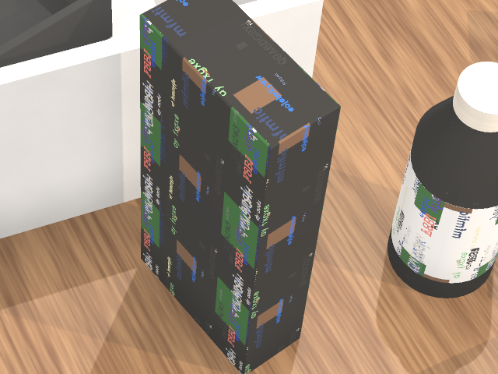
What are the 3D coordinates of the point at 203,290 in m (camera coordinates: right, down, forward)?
(-0.022, 0.049, 0.683)

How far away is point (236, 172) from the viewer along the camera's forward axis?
58.4 centimetres

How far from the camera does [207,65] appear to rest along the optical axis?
56.9 centimetres

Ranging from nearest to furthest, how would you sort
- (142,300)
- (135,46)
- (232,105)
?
(232,105) → (135,46) → (142,300)

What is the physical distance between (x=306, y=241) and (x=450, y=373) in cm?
12.4

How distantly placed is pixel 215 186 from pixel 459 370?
179mm

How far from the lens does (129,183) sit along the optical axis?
742 millimetres

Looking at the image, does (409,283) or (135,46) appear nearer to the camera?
(135,46)

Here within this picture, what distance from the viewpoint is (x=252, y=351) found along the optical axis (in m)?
0.68

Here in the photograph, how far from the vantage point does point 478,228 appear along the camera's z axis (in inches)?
26.77

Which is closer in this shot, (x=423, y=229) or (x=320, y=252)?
(x=423, y=229)

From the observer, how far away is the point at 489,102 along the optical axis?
0.63 metres

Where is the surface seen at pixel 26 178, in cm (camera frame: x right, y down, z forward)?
(-10.9, -0.4, 70.4)

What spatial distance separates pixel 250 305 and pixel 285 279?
20mm

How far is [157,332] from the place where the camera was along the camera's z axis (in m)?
0.71

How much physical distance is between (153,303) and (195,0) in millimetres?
190

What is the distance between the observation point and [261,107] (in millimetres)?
558
